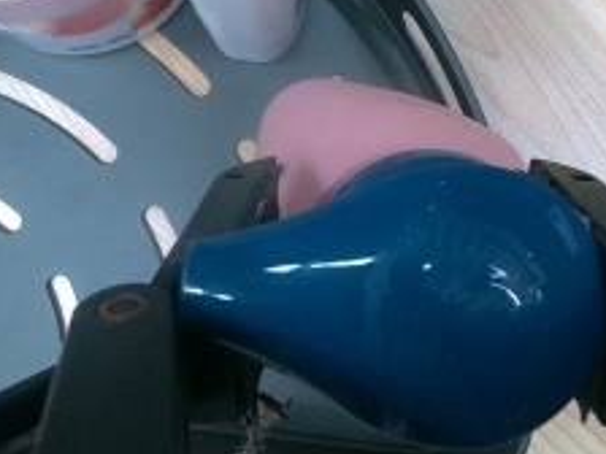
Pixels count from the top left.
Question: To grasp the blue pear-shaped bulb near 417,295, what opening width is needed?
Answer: ~4.4 cm

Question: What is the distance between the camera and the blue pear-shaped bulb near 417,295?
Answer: ~7.3 cm

